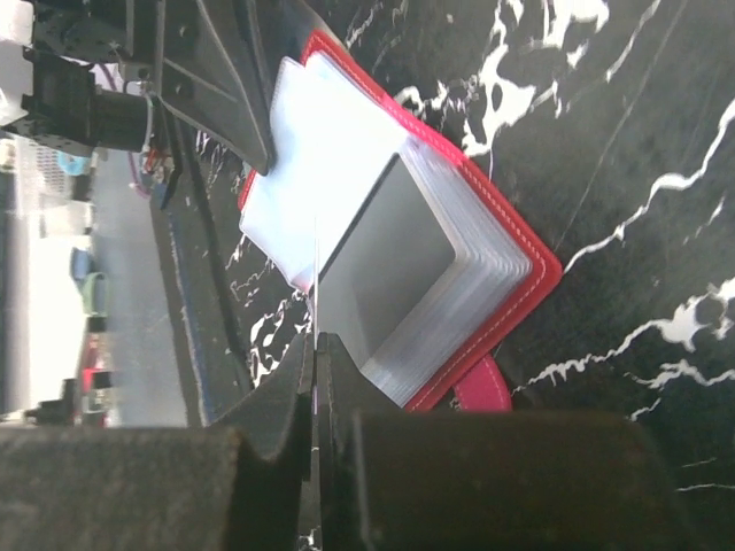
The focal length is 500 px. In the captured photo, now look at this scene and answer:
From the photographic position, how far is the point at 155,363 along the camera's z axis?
0.544 meters

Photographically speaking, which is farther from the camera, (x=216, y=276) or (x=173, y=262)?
(x=173, y=262)

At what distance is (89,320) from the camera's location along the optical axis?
844 mm

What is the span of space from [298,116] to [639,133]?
0.439ft

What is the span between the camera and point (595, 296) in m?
0.148

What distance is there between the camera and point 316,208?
0.225 meters

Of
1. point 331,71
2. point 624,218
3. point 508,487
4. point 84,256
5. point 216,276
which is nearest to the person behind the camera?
point 508,487

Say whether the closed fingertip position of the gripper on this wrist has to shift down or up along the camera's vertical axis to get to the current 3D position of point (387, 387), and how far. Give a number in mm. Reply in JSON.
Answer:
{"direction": "down", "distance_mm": 22}

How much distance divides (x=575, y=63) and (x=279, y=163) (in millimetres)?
130

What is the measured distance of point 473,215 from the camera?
0.553 ft

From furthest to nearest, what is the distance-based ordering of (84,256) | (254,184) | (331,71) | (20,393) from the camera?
(20,393) → (84,256) → (254,184) → (331,71)

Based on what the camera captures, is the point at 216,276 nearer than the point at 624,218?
No

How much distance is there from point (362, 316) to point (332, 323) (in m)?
0.023

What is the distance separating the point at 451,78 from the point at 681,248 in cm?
10.3

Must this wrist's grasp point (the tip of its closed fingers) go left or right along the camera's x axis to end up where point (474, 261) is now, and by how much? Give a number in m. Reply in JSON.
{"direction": "right", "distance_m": 0.048}

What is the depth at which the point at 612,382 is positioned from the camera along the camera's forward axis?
0.143 meters

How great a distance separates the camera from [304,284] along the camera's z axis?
0.787ft

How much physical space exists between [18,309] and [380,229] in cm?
256.2

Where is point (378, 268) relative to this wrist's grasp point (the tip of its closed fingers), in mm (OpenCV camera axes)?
(19, -23, 42)

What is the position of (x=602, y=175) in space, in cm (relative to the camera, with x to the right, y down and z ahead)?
(6.6, -2.8, 14.7)

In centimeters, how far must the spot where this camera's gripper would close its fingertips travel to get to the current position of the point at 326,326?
7.1

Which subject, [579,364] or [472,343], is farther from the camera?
[472,343]

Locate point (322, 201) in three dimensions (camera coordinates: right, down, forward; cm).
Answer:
(-2.1, -3.3, 22.1)

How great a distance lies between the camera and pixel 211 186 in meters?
0.406

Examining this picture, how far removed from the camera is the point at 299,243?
0.774 feet

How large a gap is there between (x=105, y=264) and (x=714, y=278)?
896 mm

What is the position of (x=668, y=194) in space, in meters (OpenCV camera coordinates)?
(0.076, -0.021, 0.133)
